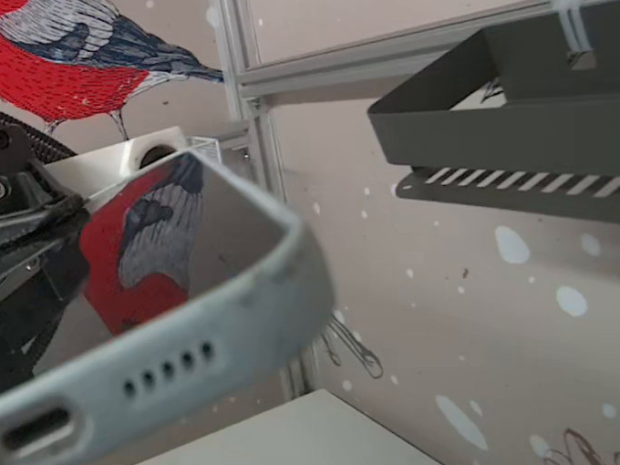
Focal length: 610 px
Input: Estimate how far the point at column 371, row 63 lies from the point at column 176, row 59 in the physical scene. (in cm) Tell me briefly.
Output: 30.1 cm or so.
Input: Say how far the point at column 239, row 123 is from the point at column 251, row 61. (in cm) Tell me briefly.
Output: Approximately 7.9 cm.
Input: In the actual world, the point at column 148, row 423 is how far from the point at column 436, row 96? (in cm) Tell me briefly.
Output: I get 43.9 cm.
